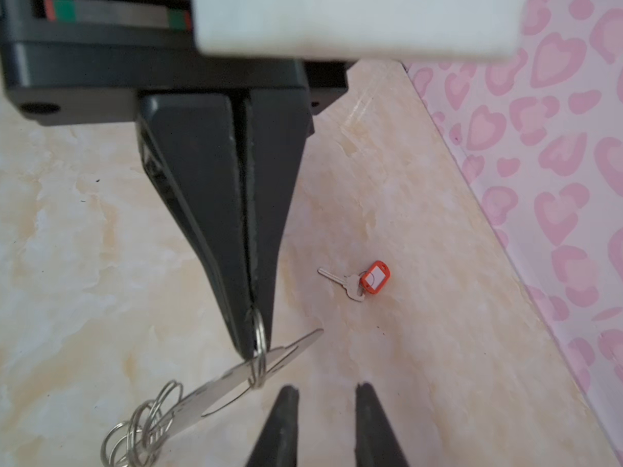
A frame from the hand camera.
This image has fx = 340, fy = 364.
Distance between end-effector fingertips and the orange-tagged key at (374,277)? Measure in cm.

About 27.1 centimetres straight-line.

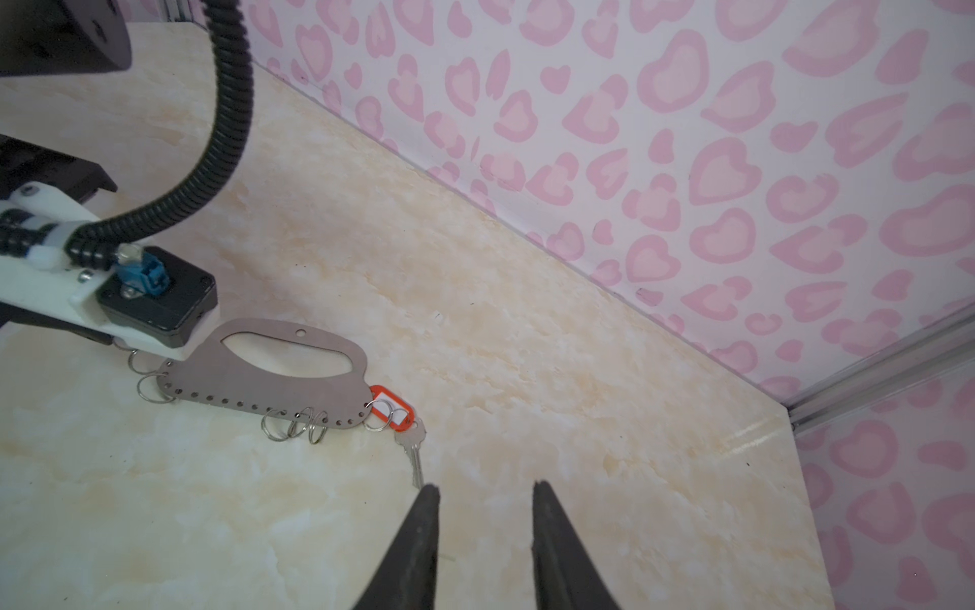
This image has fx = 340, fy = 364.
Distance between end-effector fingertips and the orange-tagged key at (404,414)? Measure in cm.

About 21.3 centimetres straight-line.

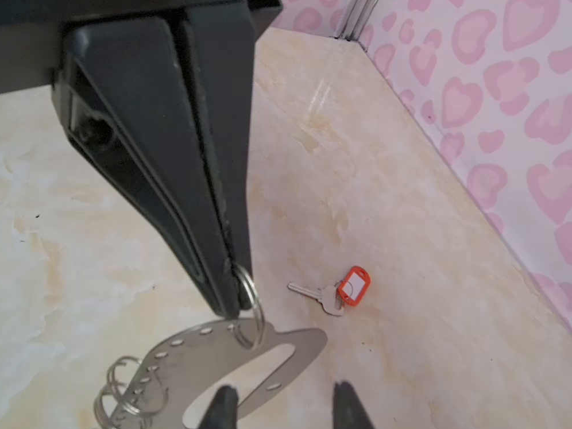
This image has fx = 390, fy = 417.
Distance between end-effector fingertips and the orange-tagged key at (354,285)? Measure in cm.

About 27.2 centimetres straight-line.

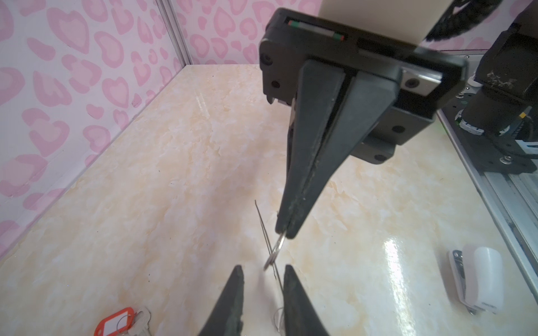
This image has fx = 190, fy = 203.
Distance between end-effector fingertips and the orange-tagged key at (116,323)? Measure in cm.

About 24.9 centimetres straight-line.

